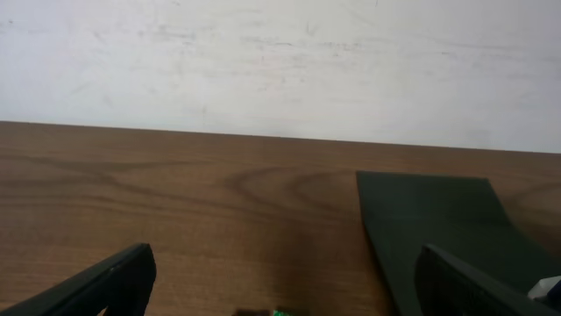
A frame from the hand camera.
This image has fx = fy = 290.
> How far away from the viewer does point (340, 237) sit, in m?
0.355 m
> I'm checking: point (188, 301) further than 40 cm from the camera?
No
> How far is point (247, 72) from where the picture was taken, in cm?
43.1 cm
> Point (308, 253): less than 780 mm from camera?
Yes
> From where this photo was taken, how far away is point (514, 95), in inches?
16.7 in
